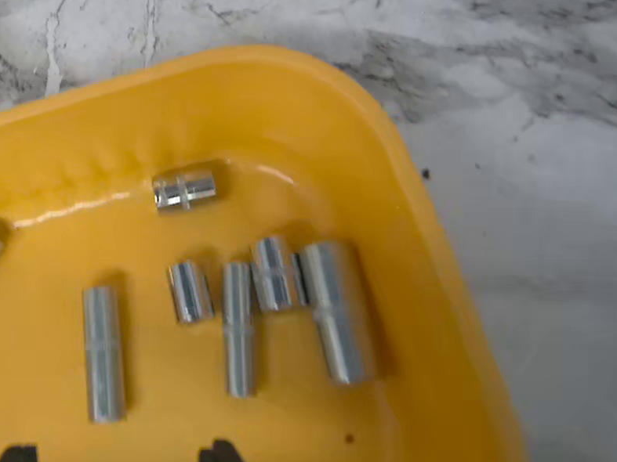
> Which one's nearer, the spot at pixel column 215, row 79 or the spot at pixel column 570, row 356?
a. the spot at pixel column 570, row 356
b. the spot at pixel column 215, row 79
b. the spot at pixel column 215, row 79
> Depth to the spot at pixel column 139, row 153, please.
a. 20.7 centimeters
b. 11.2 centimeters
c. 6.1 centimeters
a. 20.7 centimeters
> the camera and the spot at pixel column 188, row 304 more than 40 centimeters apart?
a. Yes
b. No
b. No
